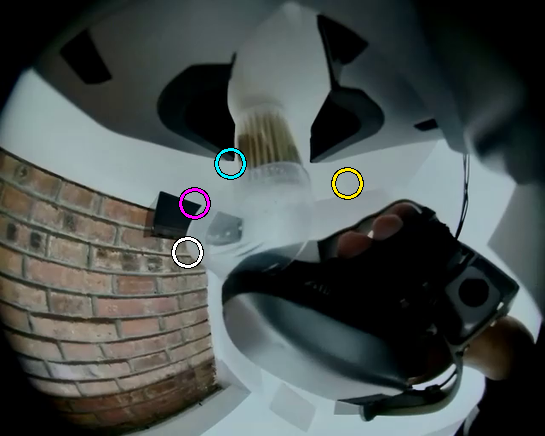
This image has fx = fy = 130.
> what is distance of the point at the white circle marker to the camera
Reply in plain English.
In camera coordinates, the point at the white circle marker has a depth of 370 millimeters.
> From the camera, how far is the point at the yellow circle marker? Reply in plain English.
The point at the yellow circle marker sits 230 millimeters from the camera.
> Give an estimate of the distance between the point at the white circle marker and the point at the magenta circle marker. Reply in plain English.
Between the point at the white circle marker and the point at the magenta circle marker, the distance is 197 millimeters.
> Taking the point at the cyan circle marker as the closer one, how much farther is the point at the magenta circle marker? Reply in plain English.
The difference in camera distance, the point at the magenta circle marker minus the point at the cyan circle marker, is 102 millimeters.
